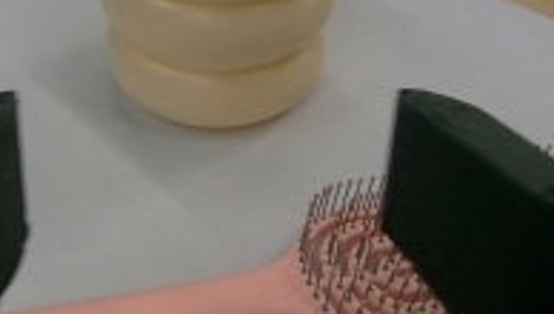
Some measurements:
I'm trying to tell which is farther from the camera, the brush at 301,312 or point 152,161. Point 152,161
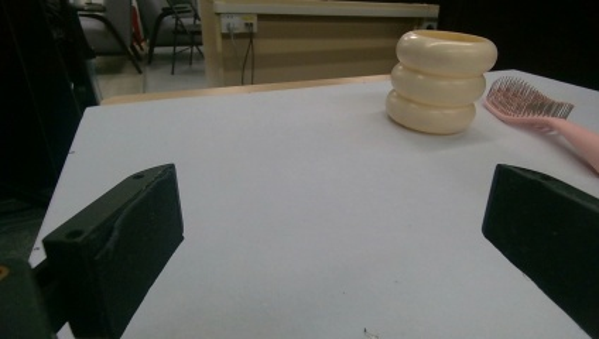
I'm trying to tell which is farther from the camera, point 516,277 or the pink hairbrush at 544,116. The pink hairbrush at 544,116
